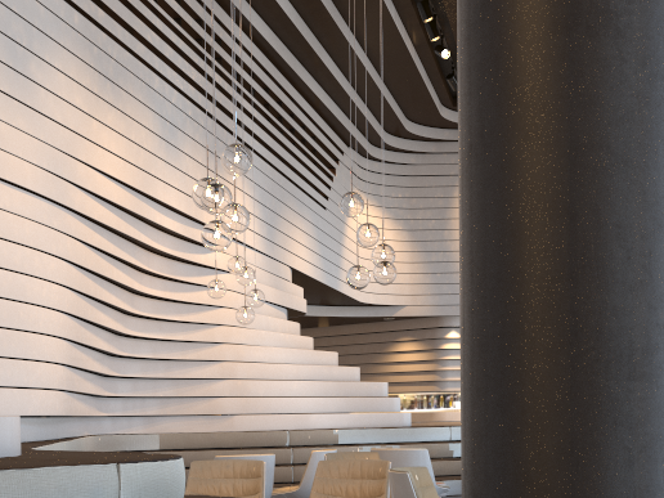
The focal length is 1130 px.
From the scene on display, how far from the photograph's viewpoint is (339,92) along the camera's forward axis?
16.0 m

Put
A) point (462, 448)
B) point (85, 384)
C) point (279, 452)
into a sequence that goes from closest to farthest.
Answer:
point (462, 448) → point (85, 384) → point (279, 452)

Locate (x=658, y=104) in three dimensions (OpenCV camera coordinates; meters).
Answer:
(0.49, -0.21, 1.79)

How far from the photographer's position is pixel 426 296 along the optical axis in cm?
1932

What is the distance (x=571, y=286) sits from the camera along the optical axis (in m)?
1.73

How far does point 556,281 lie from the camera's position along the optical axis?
174 centimetres

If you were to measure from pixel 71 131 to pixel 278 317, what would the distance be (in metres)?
5.53

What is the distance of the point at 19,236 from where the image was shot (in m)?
7.21

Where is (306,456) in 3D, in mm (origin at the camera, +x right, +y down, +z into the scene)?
(-256, 2117, 11563)

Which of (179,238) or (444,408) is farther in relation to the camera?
(444,408)

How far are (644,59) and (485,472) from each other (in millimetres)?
665

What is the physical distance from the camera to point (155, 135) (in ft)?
31.9

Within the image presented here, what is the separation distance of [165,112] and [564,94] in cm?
848

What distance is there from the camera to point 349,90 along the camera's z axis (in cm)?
1614

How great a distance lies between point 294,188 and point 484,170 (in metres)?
12.6

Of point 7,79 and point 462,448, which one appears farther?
point 7,79

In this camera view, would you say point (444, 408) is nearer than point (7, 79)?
No

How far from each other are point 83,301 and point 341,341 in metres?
12.8

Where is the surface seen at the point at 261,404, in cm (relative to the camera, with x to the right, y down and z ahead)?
(-73, 160, 1169)

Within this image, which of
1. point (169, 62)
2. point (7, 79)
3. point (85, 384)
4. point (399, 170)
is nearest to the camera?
point (7, 79)

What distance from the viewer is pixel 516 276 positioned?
5.82 feet

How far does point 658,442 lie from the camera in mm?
1719

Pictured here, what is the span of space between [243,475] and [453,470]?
16.5ft
